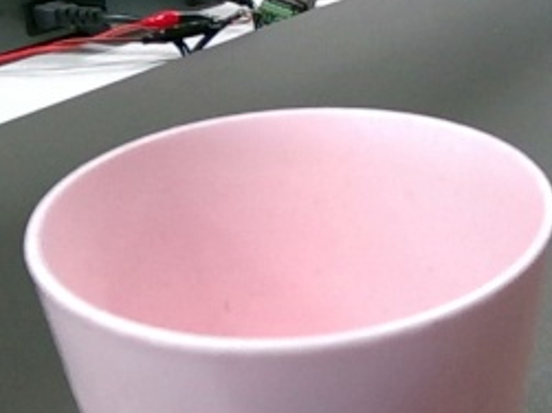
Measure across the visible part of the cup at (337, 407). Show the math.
Real size ~ 6.0 cm
Endpoints: (80, 407), (522, 407)
Apparent size = 522 - 80 = 442 px
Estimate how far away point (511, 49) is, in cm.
51.8
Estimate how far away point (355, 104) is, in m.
0.429
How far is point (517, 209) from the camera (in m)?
0.131
